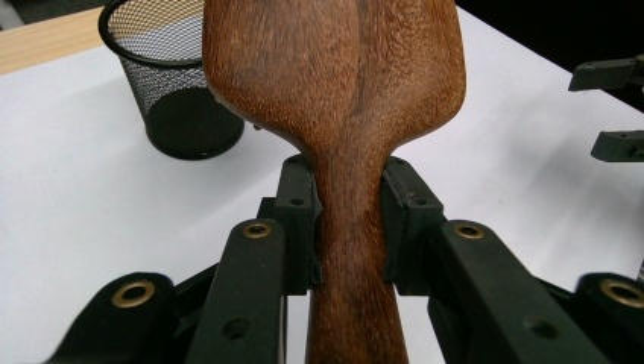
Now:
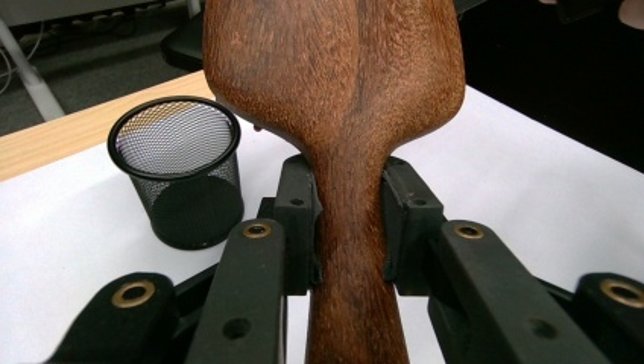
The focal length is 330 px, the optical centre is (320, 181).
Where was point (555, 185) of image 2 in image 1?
[557, 123]
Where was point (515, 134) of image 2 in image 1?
[522, 71]
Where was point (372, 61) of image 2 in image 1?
moved
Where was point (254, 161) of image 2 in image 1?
hidden
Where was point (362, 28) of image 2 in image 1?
moved
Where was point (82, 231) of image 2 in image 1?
[72, 136]
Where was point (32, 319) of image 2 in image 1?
[26, 217]
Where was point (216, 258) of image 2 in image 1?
[216, 170]
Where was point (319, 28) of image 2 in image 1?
moved
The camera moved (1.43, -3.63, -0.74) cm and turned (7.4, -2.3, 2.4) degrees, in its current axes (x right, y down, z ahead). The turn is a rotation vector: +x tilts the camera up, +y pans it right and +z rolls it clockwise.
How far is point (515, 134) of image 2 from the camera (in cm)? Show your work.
Same point in image 1: (522, 71)
Lens distortion: small
Without the rotation = (522, 71) rotated by (-7.4, 2.3, -2.4) degrees = (529, 106)
Shift in y = 106 - 134 = -28 px
Pixels from centre = 106 - 181 = -75 px
Depth = (focal length * move down - pixels from centre * move ahead) / shift = (330 * (-3.63) - (-75) * (-0.74)) / (-28) = (-1197.9 - 55.5) / (-28) = -1253.4 / (-28) = 44.8 cm
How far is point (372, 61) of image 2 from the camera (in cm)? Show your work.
Same point in image 1: it moved, so can't triangulate
Depth by eye: about 9.7 cm
